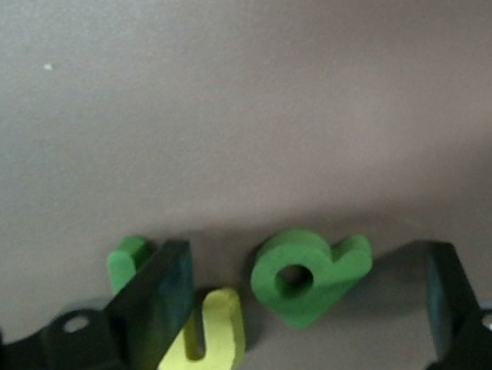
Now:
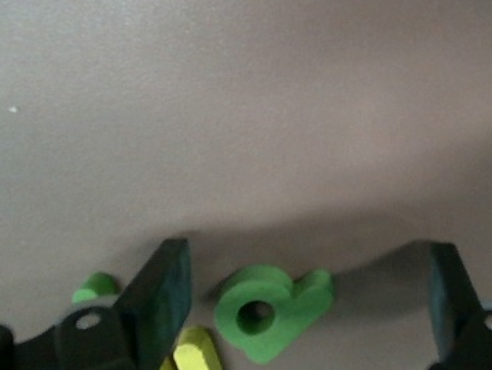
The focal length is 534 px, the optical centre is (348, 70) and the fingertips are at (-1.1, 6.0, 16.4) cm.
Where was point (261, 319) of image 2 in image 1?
[298, 284]
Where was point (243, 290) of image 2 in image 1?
[281, 254]
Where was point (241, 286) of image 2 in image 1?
[278, 249]
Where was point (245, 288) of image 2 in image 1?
[283, 251]
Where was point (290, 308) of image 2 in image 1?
[328, 274]
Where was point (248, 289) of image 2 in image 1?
[285, 252]
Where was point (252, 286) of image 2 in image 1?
[290, 250]
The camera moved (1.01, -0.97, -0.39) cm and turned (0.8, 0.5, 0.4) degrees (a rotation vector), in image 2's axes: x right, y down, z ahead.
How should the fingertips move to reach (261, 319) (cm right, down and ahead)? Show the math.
Same point in image 1: (298, 284)
Lens distortion: small
With the camera's turn undone = (298, 284) rotated by (-0.8, -0.5, -0.4) degrees = (295, 293)
Disparity in x = 295 - 261 = 34 px
Pixels from centre = 295 - 348 = -53 px
Depth = (focal length × move right - pixels from centre × move ahead) / disparity = (534 × 1.01 - (-53) × (-0.39)) / 34 = (539.34 - 20.67) / 34 = 518.67 / 34 = 15.3 cm
Right of the camera = (x - centre x) × depth / focal length = (261 - 348) × 15.3 / 534 = -2.5 cm
Down from the camera = (y - centre y) × depth / focal length = (319 - 70) × 15.3 / 534 = 7.1 cm
Offset = (right, down, depth) - fingertips = (-2.5, 7.1, 15.3) - (-1.1, 6.0, 16.4) = (-1.4, 1.1, -1.1) cm
Between the fingers? yes
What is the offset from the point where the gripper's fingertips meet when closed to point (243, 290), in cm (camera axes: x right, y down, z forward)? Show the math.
Same point in image 1: (281, 254)
Lens distortion: small
With the camera's turn undone = (281, 254) rotated by (-0.8, -0.5, -0.4) degrees = (277, 263)
Disparity in x = 277 - 243 = 34 px
Pixels from centre = 277 - 348 = -71 px
Depth = (focal length × move right - pixels from centre × move ahead) / disparity = (534 × 1.01 - (-71) × (-0.39)) / 34 = (539.34 - 27.69) / 34 = 511.65 / 34 = 15.0 cm
Right of the camera = (x - centre x) × depth / focal length = (243 - 348) × 15.0 / 534 = -2.9 cm
Down from the camera = (y - centre y) × depth / focal length = (290 - 70) × 15.0 / 534 = 6.2 cm
Offset = (right, down, depth) - fingertips = (-2.9, 6.2, 15.0) - (-1.1, 6.0, 16.4) = (-1.8, 0.2, -1.4) cm
Between the fingers? yes
